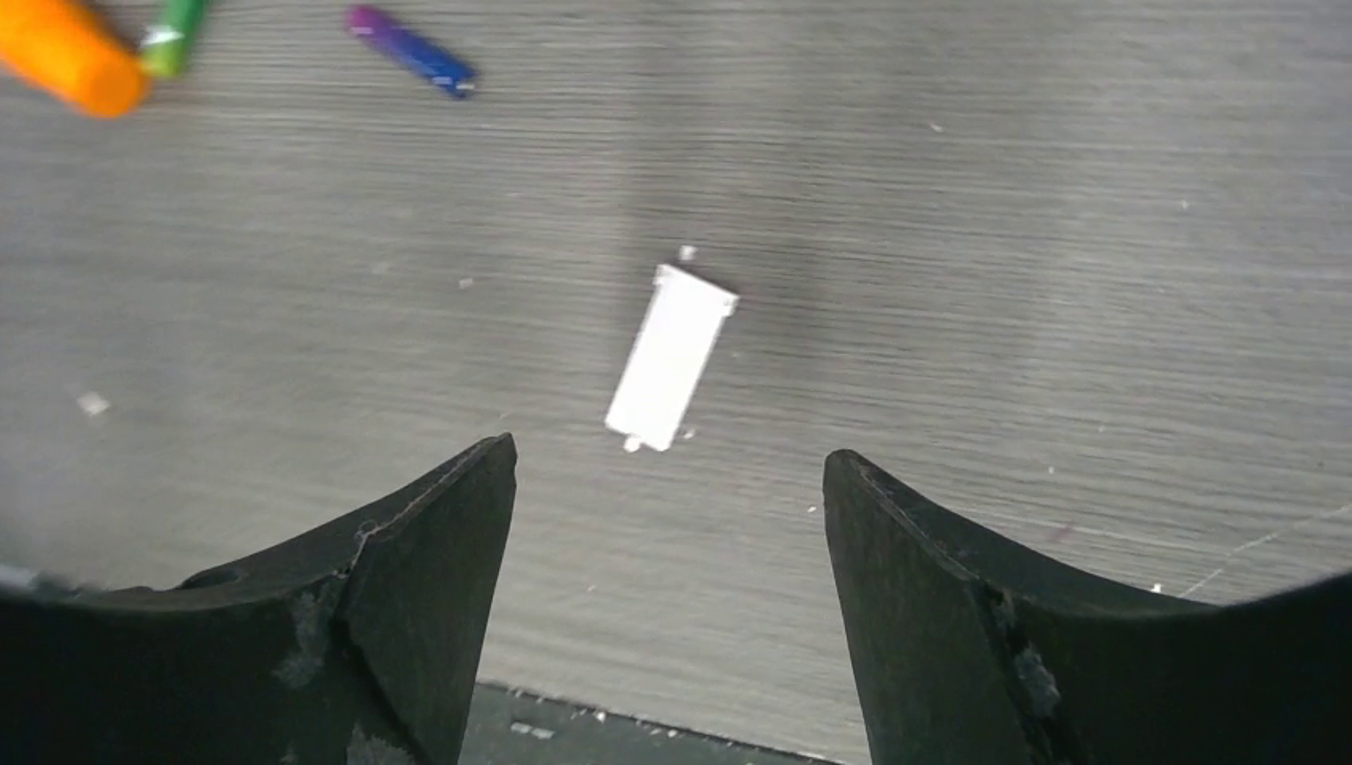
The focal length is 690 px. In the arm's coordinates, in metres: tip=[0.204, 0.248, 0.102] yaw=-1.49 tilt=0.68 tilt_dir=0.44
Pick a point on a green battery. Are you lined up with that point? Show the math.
Green battery: at (166, 47)
Going straight down, the gripper lands at: (741, 372)
Error right in the image: about -0.198 m
Error up in the image: about 0.106 m
Image right, in the arm's axes = (cos(yaw), sin(yaw)) = (cos(-1.49), sin(-1.49)) = (0.081, -0.997)
Image up, in the arm's axes = (-sin(yaw), cos(yaw)) = (0.997, 0.081)
Move = error right * image right + error up * image up = -0.198 * (0.081, -0.997) + 0.106 * (0.997, 0.081) = (0.090, 0.206) m
Goal = tip + move = (0.204, 0.248) + (0.090, 0.206) = (0.294, 0.454) m
Distance to move = sqrt(0.090^2 + 0.206^2) = 0.225 m
Lined up (within 0.02 m)? 0.225 >= 0.02, so no
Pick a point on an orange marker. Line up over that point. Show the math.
Orange marker: at (58, 47)
Going straight down, the gripper lands at: (741, 372)
Error right in the image: about -0.222 m
Error up in the image: about 0.104 m
Image right, in the arm's axes = (cos(yaw), sin(yaw)) = (cos(-1.49), sin(-1.49)) = (0.081, -0.997)
Image up, in the arm's axes = (-sin(yaw), cos(yaw)) = (0.997, 0.081)
Move = error right * image right + error up * image up = -0.222 * (0.081, -0.997) + 0.104 * (0.997, 0.081) = (0.086, 0.230) m
Goal = tip + move = (0.204, 0.248) + (0.086, 0.230) = (0.290, 0.478) m
Distance to move = sqrt(0.086^2 + 0.230^2) = 0.246 m
Lined up already (within 0.02 m)? 0.246 >= 0.02, so no
